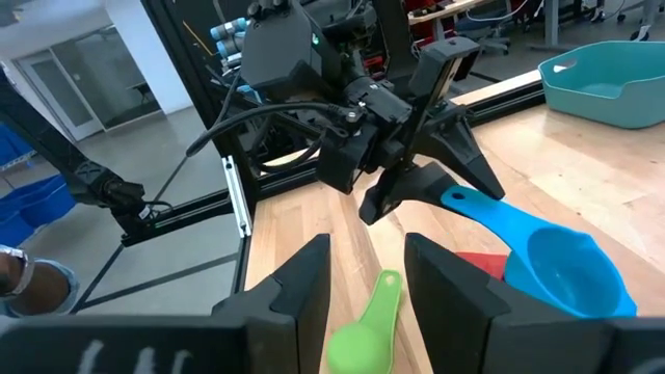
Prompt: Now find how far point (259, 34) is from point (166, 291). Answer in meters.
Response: 2.020 meters.

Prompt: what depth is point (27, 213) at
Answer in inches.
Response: 108.9 inches.

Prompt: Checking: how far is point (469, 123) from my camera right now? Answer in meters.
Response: 0.622 meters.

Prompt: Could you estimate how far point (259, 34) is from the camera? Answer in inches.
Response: 9.7 inches.

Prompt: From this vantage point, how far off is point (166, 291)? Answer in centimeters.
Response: 191.1 centimeters.

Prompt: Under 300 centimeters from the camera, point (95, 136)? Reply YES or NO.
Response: NO.

